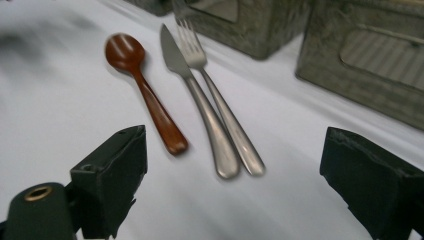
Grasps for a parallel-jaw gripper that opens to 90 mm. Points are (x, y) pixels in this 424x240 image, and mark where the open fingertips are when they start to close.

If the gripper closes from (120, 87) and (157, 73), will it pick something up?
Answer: Yes

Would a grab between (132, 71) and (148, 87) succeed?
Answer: No

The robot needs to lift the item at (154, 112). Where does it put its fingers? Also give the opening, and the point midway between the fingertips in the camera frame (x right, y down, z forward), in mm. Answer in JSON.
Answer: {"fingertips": [[114, 88], [162, 67]], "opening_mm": 53, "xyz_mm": [-73, -43, 220]}

